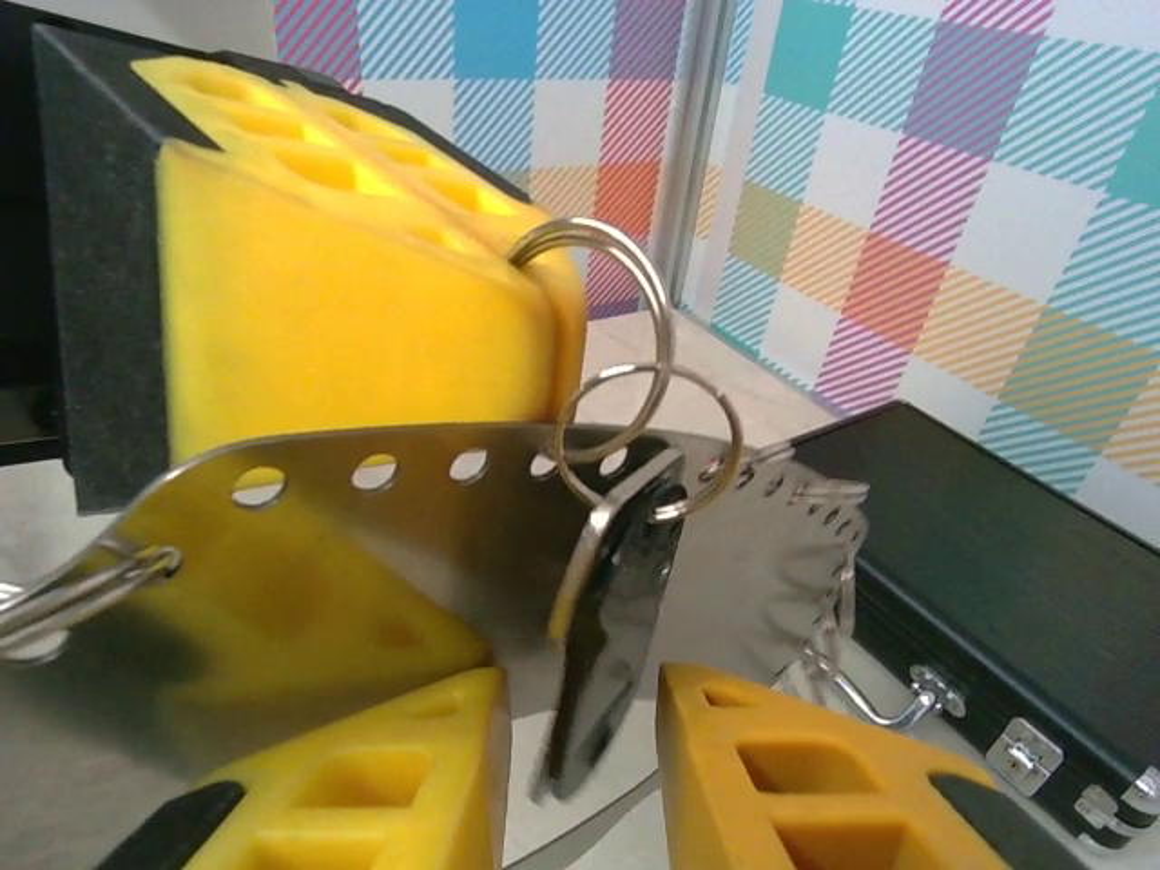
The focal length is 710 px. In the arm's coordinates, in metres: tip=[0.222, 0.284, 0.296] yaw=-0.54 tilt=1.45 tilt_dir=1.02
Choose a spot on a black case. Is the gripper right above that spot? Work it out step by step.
Black case: at (997, 584)
Spot straight below the gripper: (582, 706)
Error right in the picture ≈ 0.281 m
Error up in the picture ≈ 0.256 m
Picture right, in the arm's axes = (cos(yaw), sin(yaw)) = (cos(-0.54), sin(-0.54)) = (0.858, -0.514)
Picture up, in the arm's axes = (-sin(yaw), cos(yaw)) = (0.514, 0.858)
Move = error right × picture right + error up × picture up = 0.281 × (0.858, -0.514) + 0.256 × (0.514, 0.858) = (0.373, 0.075) m
New position = tip + move = (0.222, 0.284) + (0.373, 0.075) = (0.595, 0.359) m
Distance to move = √(0.373² + 0.075²) = 0.380 m
Lined up (within 0.02 m)? 0.380 ≥ 0.02, so no
